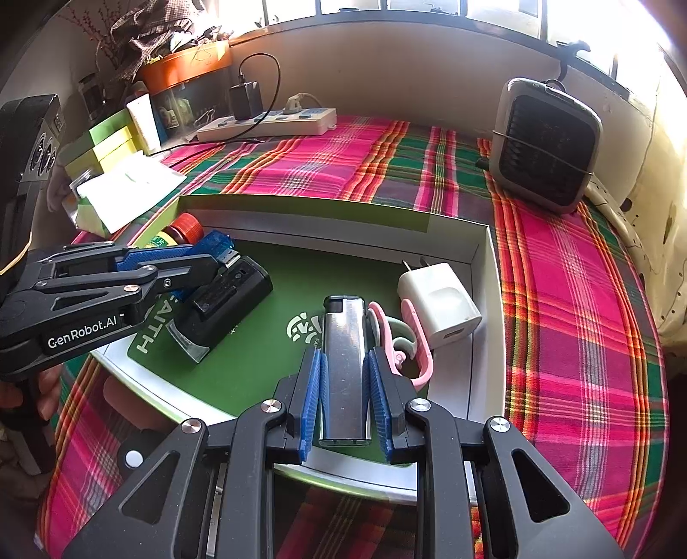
Please report the distance between the lens and the surface at (x=437, y=285). In cm, please. No need to be exact. 13 cm
How much distance separates the camera from the silver metal lighter at (x=346, y=361), in cm? No need to be exact. 12 cm
The white wall charger at (x=438, y=305) or the surface at (x=231, y=145), farther from camera? the surface at (x=231, y=145)
